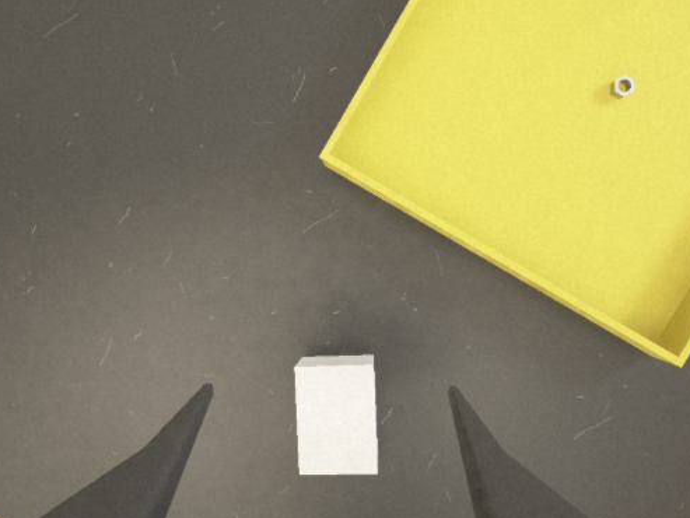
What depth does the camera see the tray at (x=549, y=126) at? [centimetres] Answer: ~22.3 centimetres
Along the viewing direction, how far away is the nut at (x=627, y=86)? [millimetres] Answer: ~217 millimetres
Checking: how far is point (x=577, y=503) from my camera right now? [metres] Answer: ~0.228 metres
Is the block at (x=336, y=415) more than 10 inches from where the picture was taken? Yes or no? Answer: No
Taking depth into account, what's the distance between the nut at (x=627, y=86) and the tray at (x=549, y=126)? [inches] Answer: ~1.7 inches
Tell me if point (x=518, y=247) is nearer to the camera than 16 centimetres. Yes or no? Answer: No
